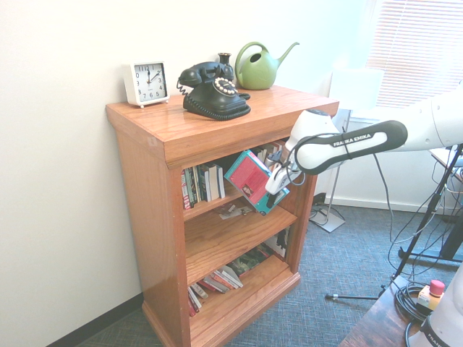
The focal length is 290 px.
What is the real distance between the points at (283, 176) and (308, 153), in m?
0.138
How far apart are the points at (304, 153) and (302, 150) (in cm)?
1.0
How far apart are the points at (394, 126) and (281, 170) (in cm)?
31.1
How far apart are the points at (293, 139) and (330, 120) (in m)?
0.113
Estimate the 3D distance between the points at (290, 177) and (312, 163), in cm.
18.9
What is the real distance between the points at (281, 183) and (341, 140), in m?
0.232
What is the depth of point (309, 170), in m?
0.724
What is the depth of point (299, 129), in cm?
81.5
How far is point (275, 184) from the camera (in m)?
0.844
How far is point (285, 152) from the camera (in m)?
0.867
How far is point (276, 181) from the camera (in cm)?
84.1
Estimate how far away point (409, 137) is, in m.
0.602
